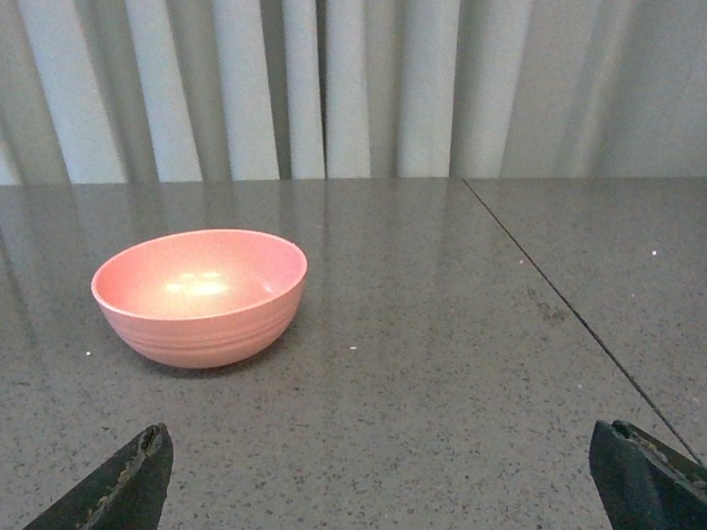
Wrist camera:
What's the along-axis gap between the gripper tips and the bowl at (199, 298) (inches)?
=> Approx. 10.6 inches
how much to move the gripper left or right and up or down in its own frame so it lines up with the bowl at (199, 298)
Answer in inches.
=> Left 4.0 inches and down 4.4 inches
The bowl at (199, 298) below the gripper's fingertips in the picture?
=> No
